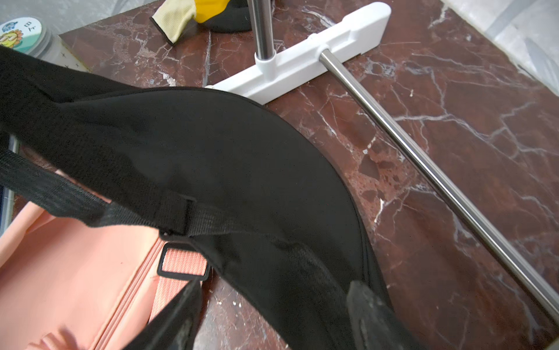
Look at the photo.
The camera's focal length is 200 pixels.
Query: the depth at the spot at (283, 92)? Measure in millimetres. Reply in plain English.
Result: The camera is separated from the spot at (283, 92) by 278 mm.
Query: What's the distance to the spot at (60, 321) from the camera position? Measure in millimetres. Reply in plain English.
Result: From the lens, the spot at (60, 321) is about 163 mm away.
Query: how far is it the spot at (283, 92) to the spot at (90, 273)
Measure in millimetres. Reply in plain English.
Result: The Euclidean distance from the spot at (283, 92) to the spot at (90, 273) measures 281 mm.
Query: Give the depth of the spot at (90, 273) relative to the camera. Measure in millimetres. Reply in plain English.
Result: The depth of the spot at (90, 273) is 176 mm.
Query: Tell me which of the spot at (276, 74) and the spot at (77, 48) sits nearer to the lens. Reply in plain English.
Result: Between the spot at (276, 74) and the spot at (77, 48), the one that comes first in depth is the spot at (276, 74).
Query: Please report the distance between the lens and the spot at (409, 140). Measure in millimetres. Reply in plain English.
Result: The estimated depth of the spot at (409, 140) from the camera is 207 mm.
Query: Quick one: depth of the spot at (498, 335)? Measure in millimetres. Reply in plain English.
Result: From the viewpoint of this photo, the spot at (498, 335) is 176 mm away.
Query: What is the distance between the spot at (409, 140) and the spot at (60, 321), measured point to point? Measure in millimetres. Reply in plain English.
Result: The vector from the spot at (409, 140) to the spot at (60, 321) has a length of 357 mm.
